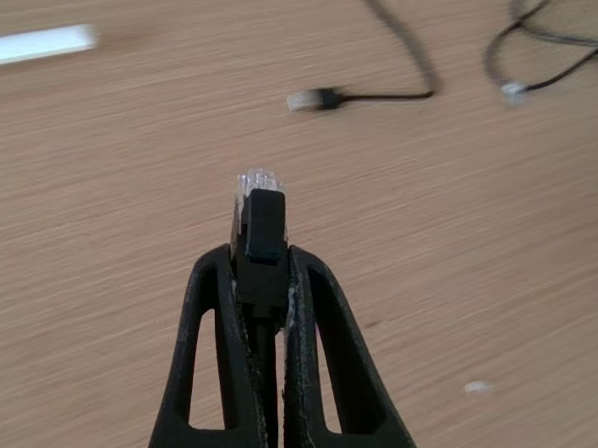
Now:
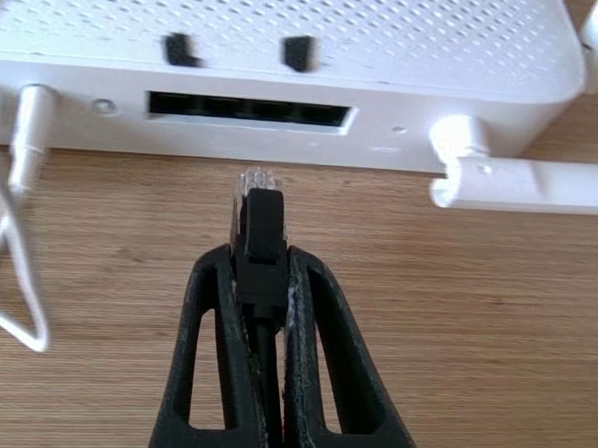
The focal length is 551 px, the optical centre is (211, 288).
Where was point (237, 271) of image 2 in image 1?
on the gripper
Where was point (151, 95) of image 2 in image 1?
out of view
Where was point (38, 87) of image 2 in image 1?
out of view
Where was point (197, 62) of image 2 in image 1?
out of view
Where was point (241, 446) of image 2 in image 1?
on the gripper
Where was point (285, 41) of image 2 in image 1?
out of view
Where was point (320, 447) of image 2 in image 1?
on the gripper
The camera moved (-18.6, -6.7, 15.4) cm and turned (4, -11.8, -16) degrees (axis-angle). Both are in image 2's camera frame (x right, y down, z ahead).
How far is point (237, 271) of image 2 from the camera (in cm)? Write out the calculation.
Match in image 1: it moves with the camera, so can't triangulate
Depth ≈ 11.3 cm
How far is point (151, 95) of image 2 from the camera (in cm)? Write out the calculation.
Match in image 1: out of view, so can't triangulate
Depth ≈ 15.6 cm
